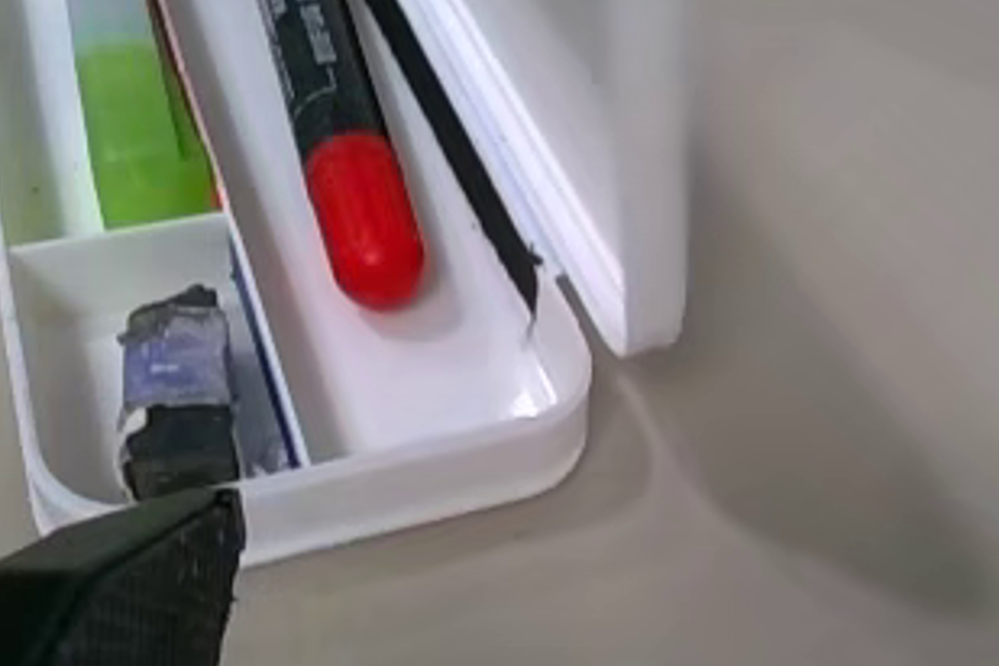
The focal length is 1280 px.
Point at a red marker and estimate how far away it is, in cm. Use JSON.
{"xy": [324, 95], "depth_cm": 24.5}
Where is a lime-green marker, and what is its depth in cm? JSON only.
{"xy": [114, 88], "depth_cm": 23.5}
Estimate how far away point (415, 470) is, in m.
0.19
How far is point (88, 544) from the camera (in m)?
0.08
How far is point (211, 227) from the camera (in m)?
0.22
